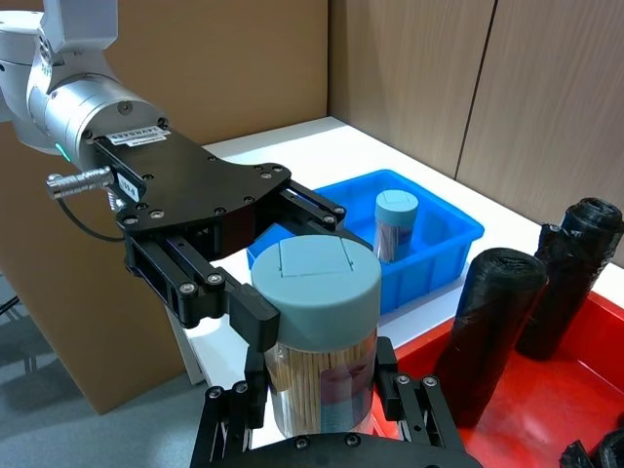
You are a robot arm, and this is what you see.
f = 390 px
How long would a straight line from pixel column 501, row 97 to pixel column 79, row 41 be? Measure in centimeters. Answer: 53.1 cm
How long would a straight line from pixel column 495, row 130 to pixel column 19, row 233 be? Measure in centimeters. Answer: 80.4 cm
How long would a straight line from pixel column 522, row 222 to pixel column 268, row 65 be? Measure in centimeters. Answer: 54.9 cm
